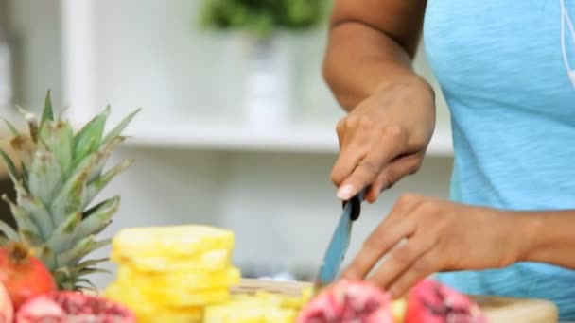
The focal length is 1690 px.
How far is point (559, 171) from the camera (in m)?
1.713
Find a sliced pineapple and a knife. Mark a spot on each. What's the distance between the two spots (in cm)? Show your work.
Sliced pineapple: at (179, 280), depth: about 145.7 cm
Knife: at (339, 243), depth: about 152.5 cm
Offset in the image plane: about 14.2 cm
Depth offset = 152.5 - 145.7 = 6.8 cm
Total distance = sqrt(offset in the image plane^2 + depth offset^2) = sqrt(14.2^2 + 6.8^2) = 15.7 cm
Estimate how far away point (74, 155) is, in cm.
158.8
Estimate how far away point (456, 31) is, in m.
1.715
